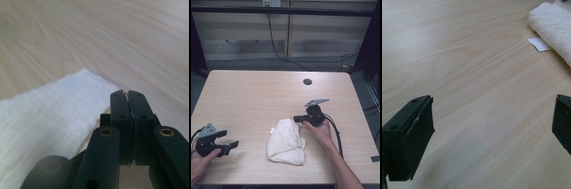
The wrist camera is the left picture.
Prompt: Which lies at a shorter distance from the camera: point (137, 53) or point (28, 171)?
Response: point (28, 171)

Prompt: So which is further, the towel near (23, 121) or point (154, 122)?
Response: towel near (23, 121)

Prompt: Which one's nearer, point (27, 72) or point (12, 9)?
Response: point (27, 72)

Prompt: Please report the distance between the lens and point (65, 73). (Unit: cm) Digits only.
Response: 18.6

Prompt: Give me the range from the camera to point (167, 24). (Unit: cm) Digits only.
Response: 17.6

